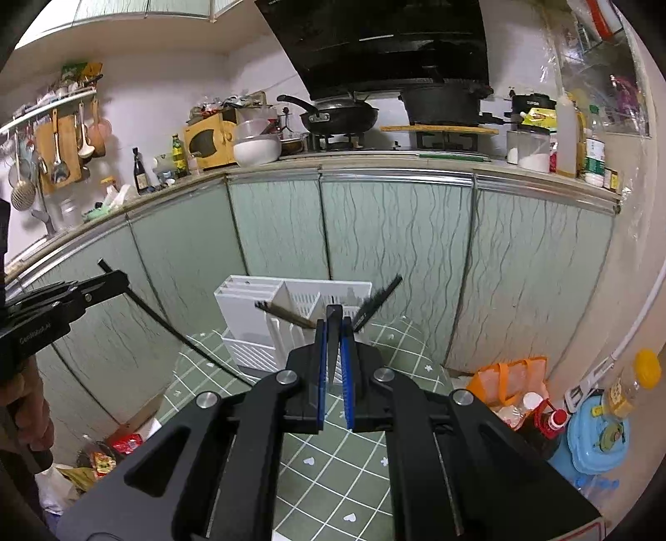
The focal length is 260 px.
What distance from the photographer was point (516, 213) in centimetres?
49.3

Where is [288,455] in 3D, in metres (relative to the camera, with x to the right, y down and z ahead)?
(-0.062, 0.282, 0.303)

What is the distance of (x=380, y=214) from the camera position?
2.314 feet

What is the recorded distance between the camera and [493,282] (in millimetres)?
598

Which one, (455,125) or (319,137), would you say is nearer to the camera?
(455,125)

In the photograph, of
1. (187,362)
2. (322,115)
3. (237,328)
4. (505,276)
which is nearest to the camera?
(237,328)

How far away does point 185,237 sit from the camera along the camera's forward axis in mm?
842

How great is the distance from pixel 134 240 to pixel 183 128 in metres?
0.92

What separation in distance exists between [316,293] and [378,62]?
3.471 feet

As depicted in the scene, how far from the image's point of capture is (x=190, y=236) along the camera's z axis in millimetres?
863

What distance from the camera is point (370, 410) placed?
6.9 centimetres

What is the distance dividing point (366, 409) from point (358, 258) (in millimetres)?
754

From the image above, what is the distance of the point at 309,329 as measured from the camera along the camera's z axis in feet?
1.07

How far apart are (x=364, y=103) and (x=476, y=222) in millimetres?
621

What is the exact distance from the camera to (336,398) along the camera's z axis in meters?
0.40

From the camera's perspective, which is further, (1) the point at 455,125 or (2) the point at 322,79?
(2) the point at 322,79

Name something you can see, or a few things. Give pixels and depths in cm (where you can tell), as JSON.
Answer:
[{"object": "black chopstick", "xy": [182, 336]}, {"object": "white utensil holder", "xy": [244, 319], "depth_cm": 38.3}, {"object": "little green table", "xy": [366, 467], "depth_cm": 27.8}]

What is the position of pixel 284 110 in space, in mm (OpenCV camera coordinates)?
(-269, -913, 1291)
